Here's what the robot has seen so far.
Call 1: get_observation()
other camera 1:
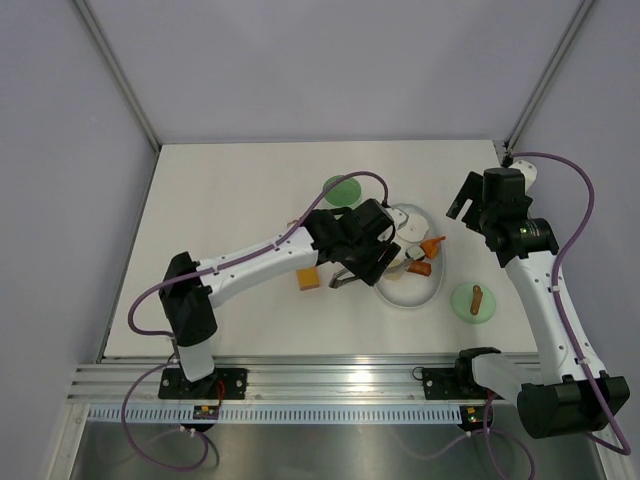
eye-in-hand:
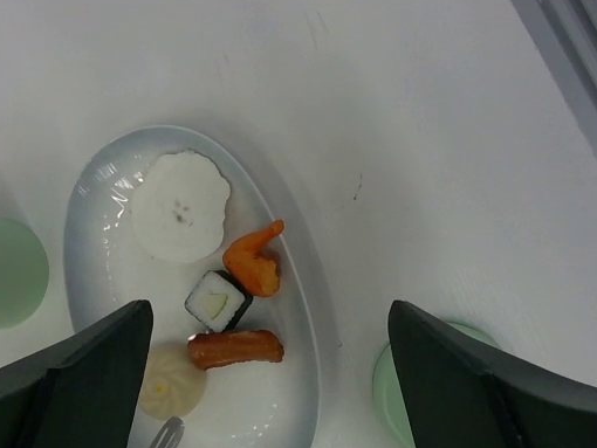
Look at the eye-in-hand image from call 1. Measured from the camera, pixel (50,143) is 0.426 m away.
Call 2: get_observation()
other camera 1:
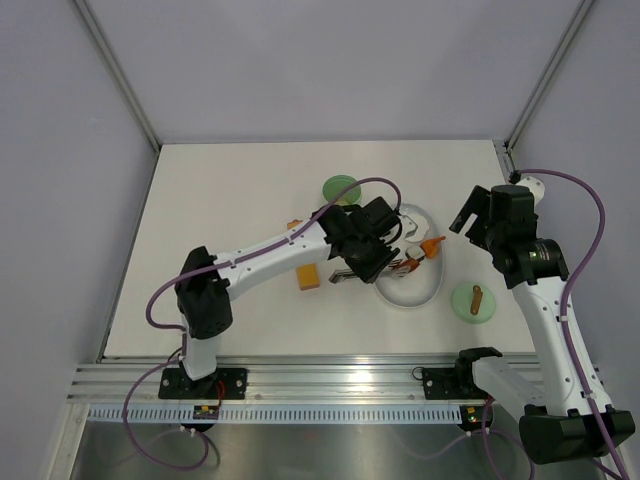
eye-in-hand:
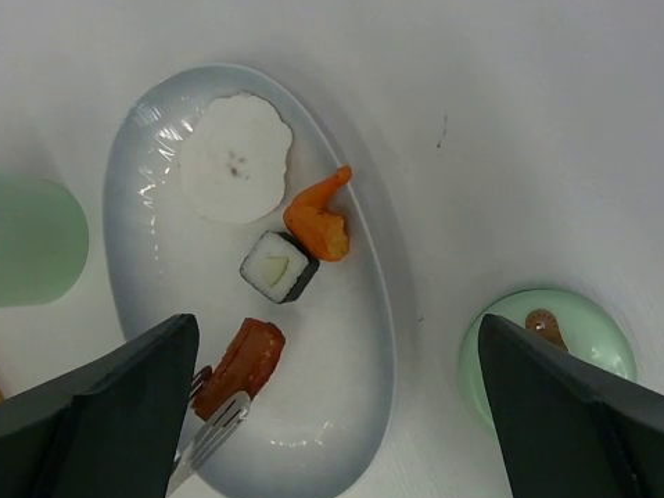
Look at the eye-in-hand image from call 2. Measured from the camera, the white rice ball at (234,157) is 0.393 m away.
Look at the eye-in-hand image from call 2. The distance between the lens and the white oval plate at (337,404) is 0.380 m.
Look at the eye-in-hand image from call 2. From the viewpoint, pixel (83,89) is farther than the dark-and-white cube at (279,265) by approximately 0.081 m.
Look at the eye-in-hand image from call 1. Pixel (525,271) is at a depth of 0.362 m.
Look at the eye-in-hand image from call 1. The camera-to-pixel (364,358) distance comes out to 0.370 m.
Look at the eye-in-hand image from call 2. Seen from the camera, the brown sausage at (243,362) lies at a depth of 0.339 m.
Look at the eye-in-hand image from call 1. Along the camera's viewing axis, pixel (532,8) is 0.386 m out.
